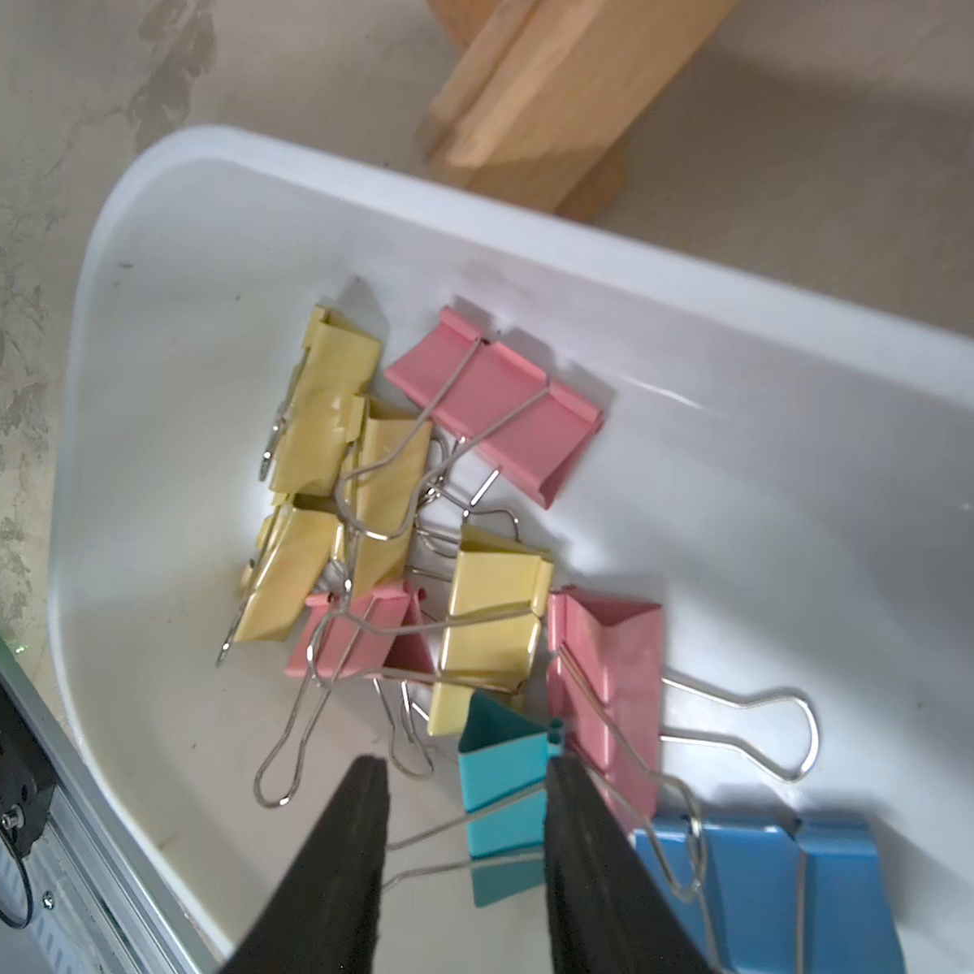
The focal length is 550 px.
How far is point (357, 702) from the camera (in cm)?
18.4
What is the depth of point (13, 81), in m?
0.266
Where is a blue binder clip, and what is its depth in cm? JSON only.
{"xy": [796, 911], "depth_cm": 11.4}
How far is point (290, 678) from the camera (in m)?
0.190
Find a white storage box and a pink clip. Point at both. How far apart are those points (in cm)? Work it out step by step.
White storage box: pixel (926, 529), depth ≈ 11.0 cm
Pink clip: pixel (536, 448), depth ≈ 13.4 cm
Difference in the image plane ≈ 7.7 cm
Depth difference = 13.4 − 11.0 = 2.4 cm
Total distance = √(difference in the image plane² + depth difference²) = √(7.7² + 2.4²) = 8.1 cm
